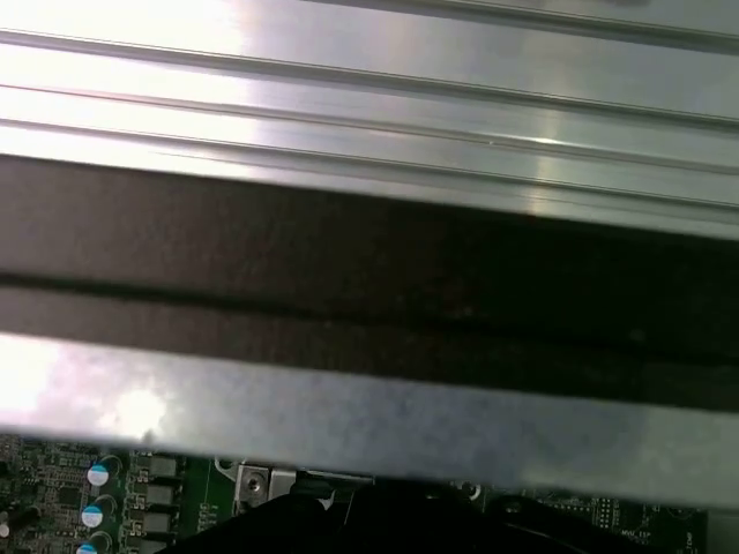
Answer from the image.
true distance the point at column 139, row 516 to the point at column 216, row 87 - 18.2 centimetres
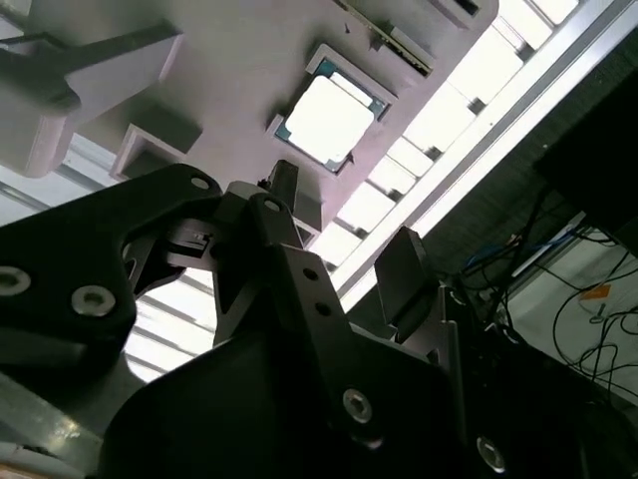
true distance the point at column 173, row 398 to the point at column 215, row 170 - 22.6 centimetres
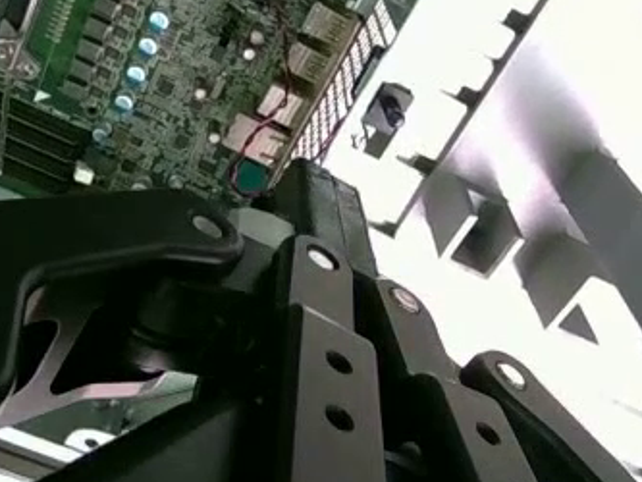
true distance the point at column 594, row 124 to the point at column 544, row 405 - 28.5 centimetres
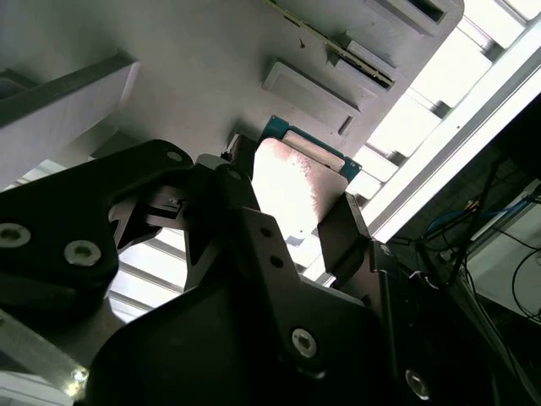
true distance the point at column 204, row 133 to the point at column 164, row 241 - 10.5 centimetres
